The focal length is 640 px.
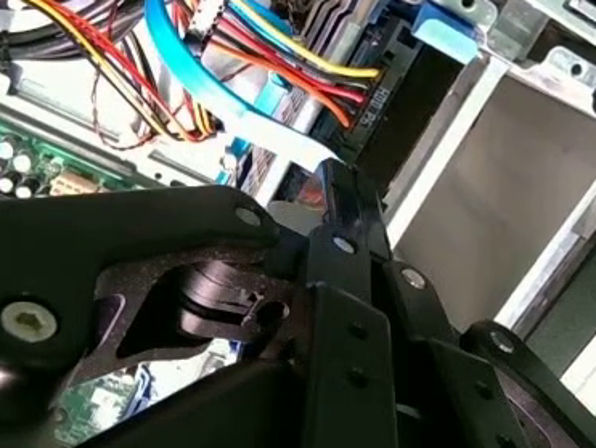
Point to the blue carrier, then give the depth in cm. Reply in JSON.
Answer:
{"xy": [442, 26], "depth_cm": 16.1}

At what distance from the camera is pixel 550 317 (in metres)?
0.183

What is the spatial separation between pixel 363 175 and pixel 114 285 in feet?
0.264

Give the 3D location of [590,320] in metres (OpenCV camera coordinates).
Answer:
(0.086, 0.028, 0.185)

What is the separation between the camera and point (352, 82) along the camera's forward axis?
0.170 m

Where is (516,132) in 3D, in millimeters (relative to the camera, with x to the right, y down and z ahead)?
(94, -39, 273)

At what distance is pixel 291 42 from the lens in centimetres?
16.7

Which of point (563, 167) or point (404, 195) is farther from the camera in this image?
point (563, 167)

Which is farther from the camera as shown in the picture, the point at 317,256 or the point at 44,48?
the point at 44,48

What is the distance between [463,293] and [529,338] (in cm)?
7.5

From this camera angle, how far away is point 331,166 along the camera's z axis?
0.499ft

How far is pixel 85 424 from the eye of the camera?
0.378 m

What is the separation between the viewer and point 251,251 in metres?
0.110

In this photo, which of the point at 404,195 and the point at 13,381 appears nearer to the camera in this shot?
the point at 13,381

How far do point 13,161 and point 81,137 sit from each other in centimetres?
3.4

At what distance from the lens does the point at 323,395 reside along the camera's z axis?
0.260 ft

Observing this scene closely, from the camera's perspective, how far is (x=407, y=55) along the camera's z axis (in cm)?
17.2

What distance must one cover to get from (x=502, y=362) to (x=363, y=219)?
0.042 m
